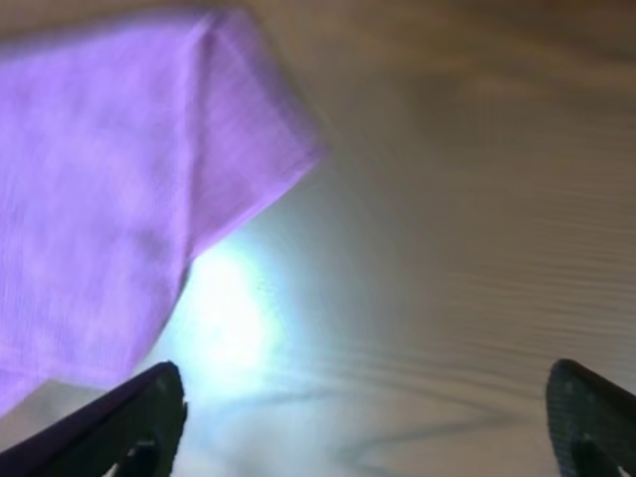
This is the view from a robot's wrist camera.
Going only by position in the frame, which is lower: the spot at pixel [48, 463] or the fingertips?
the spot at pixel [48, 463]

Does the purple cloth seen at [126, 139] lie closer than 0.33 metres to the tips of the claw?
yep

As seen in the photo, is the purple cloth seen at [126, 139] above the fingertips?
yep

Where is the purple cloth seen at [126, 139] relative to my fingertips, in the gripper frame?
0.115 metres left / 0.027 metres up / 0.137 metres forward

